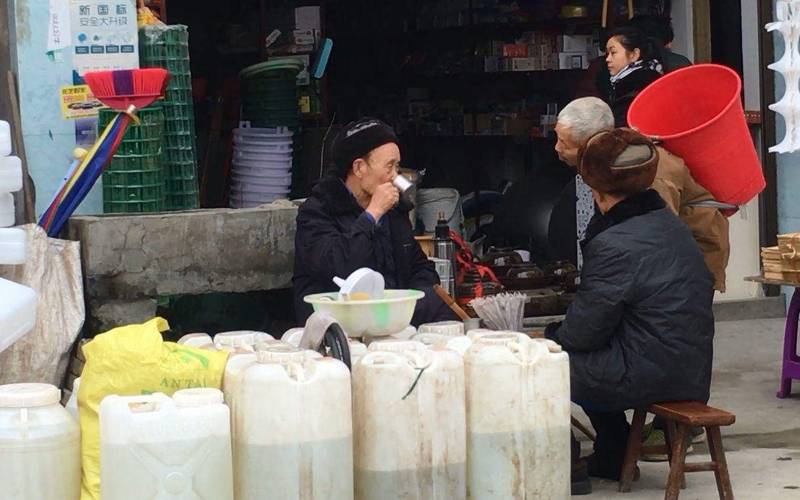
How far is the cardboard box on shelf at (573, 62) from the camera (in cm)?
1010.2
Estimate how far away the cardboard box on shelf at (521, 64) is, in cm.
1029.7
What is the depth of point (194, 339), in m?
4.500
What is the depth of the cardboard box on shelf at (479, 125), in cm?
1097.7
